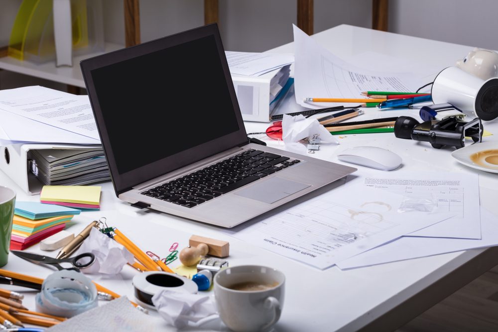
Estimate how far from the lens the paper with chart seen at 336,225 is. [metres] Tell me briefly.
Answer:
1.39 m from the camera.
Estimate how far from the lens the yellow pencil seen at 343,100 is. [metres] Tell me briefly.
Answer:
1.92 m from the camera.
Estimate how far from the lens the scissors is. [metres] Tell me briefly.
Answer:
1.29 m from the camera.
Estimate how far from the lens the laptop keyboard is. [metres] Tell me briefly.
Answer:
1.52 m from the camera.
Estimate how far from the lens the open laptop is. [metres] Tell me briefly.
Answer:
1.57 m from the camera.
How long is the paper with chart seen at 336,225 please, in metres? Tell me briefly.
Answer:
It comes to about 0.33 m.
